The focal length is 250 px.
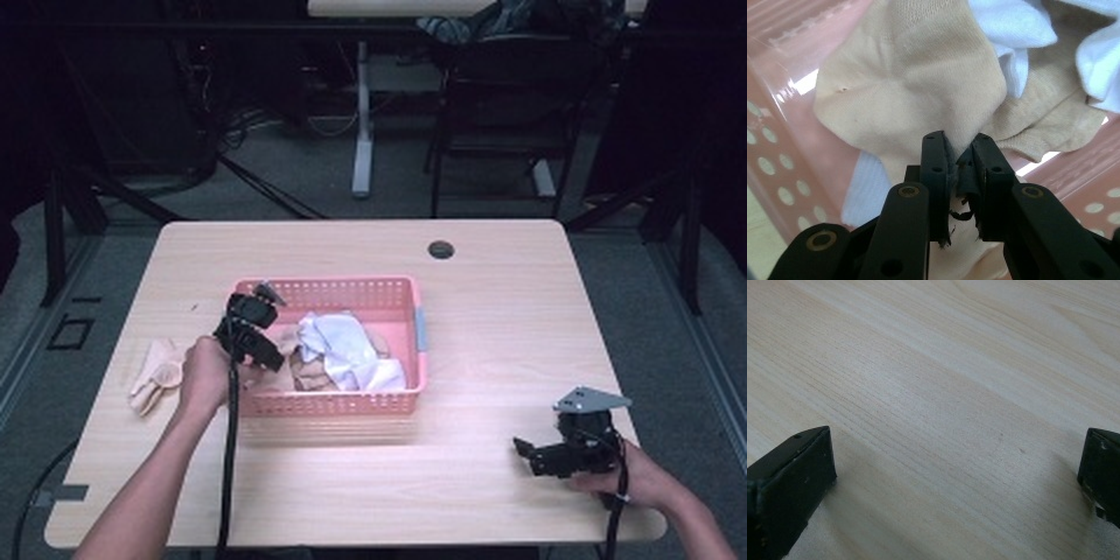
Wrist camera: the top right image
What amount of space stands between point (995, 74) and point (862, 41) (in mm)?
57

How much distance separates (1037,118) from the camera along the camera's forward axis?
0.131 m

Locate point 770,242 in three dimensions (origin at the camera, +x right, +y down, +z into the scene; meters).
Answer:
(-0.093, 0.059, 0.144)

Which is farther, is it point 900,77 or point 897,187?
point 900,77

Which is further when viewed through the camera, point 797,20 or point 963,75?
point 797,20

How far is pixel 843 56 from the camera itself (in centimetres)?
11.3

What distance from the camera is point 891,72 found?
10.4 cm

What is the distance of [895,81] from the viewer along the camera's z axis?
105mm

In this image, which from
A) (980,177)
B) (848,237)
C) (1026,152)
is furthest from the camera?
(1026,152)

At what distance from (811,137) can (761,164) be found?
0.040 metres

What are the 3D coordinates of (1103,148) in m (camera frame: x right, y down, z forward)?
(0.105, 0.005, 0.156)

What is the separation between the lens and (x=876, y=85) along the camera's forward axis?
0.363 ft

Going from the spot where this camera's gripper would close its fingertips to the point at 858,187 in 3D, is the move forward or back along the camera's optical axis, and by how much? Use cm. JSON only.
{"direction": "forward", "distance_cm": 2.9}

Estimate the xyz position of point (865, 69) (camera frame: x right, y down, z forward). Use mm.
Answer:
(-30, -31, 110)

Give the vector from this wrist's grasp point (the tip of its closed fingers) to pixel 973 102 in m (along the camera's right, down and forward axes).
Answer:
(0.005, -0.021, -0.021)

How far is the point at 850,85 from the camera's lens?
0.387 feet

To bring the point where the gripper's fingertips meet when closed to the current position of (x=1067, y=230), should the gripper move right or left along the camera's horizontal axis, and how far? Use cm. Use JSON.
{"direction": "right", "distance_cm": 2.1}

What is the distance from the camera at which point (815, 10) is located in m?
0.143

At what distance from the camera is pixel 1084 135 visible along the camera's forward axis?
0.474 ft

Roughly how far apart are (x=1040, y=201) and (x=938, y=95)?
0.171 feet

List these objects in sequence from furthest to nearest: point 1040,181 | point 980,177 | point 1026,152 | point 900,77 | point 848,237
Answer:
point 1040,181, point 1026,152, point 900,77, point 980,177, point 848,237

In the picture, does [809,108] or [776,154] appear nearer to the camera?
[776,154]

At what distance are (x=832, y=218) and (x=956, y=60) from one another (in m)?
0.102

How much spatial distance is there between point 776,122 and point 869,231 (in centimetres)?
9.9

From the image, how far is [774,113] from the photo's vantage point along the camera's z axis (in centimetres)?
13.7

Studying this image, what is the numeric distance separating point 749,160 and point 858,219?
63mm

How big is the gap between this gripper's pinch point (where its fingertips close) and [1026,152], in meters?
0.043
